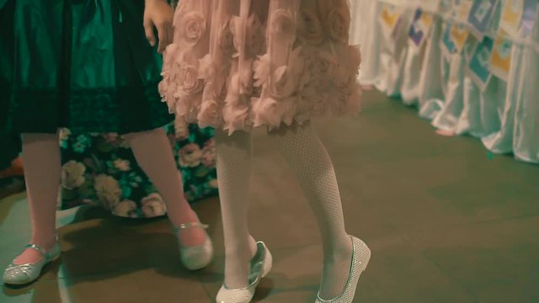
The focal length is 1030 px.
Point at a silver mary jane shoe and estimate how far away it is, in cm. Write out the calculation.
Position in the image: (195, 252)
Opposite edges: (190, 223), (199, 268)
Size in the image = √((199 − 190)² + (268 − 223)²) = 46 px
Physical size ≈ 10.2 cm
Depth = focal length × physical size / size in the image = 1030 × 10.2 / 46 = 228.4 cm
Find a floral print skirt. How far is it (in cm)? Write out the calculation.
Position in the image: (125, 178)
Opposite edges: (61, 177), (215, 165)
Size in the image = √((215 − 61)² + (177 − 165)²) = 154 px
Physical size ≈ 37.5 cm
Depth = focal length × physical size / size in the image = 1030 × 37.5 / 154 = 250.8 cm
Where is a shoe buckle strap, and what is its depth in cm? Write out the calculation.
Position in the image: (191, 225)
Opposite edges: (174, 227), (208, 225)
Size in the image = √((208 − 174)² + (227 − 225)²) = 34 px
Physical size ≈ 7.6 cm
Depth = focal length × physical size / size in the image = 1030 × 7.6 / 34 = 230.2 cm
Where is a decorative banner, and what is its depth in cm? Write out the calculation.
Position in the image: (481, 63)
Opposite edges: (478, 86), (485, 36)
Size in the image = √((485 − 478)² + (86 − 36)²) = 50 px
Physical size ≈ 14.5 cm
Depth = focal length × physical size / size in the image = 1030 × 14.5 / 50 = 298.7 cm
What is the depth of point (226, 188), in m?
1.974
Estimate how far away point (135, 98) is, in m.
2.155
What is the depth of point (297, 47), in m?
1.803
